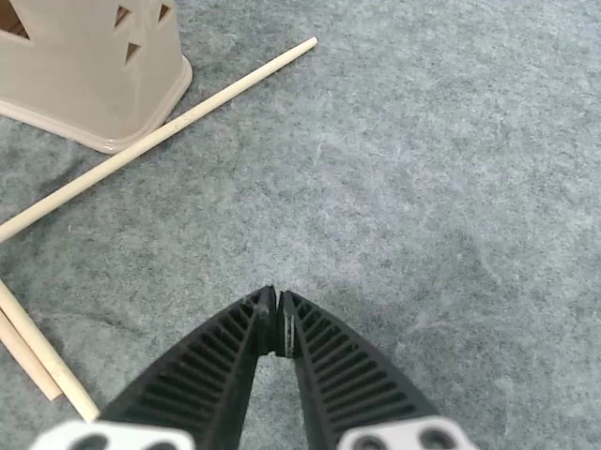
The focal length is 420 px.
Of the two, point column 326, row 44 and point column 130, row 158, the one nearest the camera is point column 130, row 158.
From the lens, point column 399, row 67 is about 25.6 centimeters away.
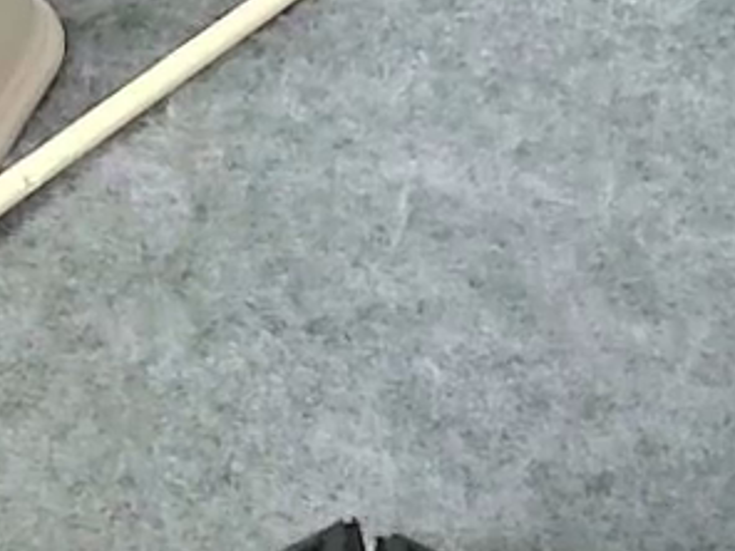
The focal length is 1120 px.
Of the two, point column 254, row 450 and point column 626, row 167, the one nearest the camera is point column 254, row 450.
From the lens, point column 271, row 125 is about 23.7 centimeters away.
